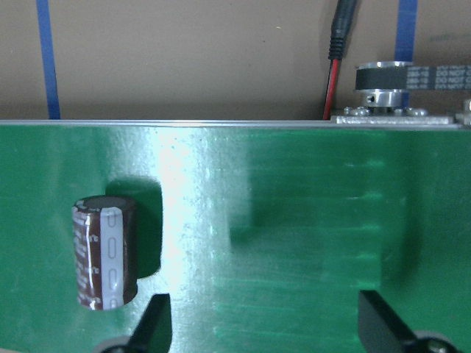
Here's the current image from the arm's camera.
how far to the capacitor at (105, 242) from the fingertips It's 8.4 cm.
